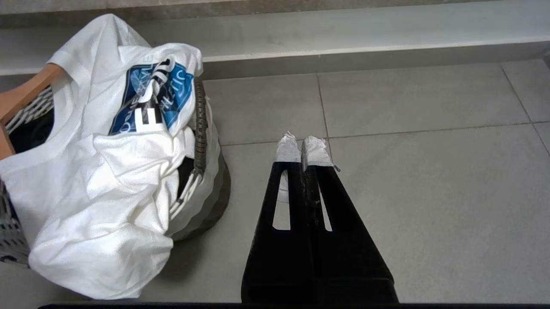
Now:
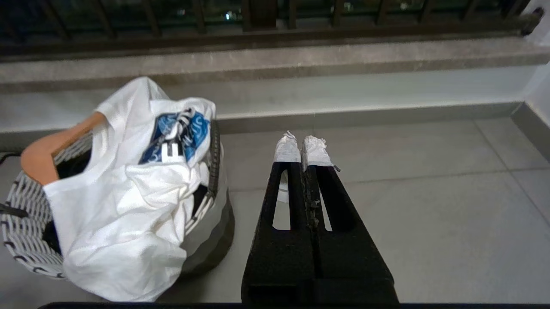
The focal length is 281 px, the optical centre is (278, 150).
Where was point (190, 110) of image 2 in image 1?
[168, 61]
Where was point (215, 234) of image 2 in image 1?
[208, 203]
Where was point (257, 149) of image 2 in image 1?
[254, 96]
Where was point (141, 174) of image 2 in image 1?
[112, 147]
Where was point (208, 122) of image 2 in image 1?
[191, 76]
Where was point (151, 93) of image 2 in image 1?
[120, 35]
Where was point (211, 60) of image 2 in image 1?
out of view
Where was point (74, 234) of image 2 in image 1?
[40, 221]
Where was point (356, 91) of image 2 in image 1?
[370, 28]
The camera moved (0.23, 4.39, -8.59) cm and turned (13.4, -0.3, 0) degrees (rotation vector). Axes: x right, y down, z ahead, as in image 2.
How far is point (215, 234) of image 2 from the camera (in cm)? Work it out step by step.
Match in image 1: (208, 203)
Lens distortion: small
Without the rotation = (208, 203) rotated by (-13.4, 0.3, 0) degrees = (204, 275)
Disparity in y = 275 - 234 = 41 px
Pixels from centre = 275 - 150 = 125 px
Depth = (focal length * move down - pixels from centre * move ahead) / disparity = (281 * 4.39 - 125 * (-8.59)) / 41 = (1233.59 - (-1073.75)) / 41 = 2307.34 / 41 = 56.3 cm
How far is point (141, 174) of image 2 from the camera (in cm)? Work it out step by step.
Match in image 1: (112, 147)
Lens distortion: small
Without the rotation = (112, 147) rotated by (-13.4, 0.3, 0) degrees = (110, 214)
Disparity in y = 214 - 174 = 40 px
Pixels from centre = 214 - 150 = 64 px
Depth = (focal length * move down - pixels from centre * move ahead) / disparity = (281 * 4.39 - 64 * (-8.59)) / 40 = (1233.59 - (-549.76)) / 40 = 1783.35 / 40 = 44.6 cm
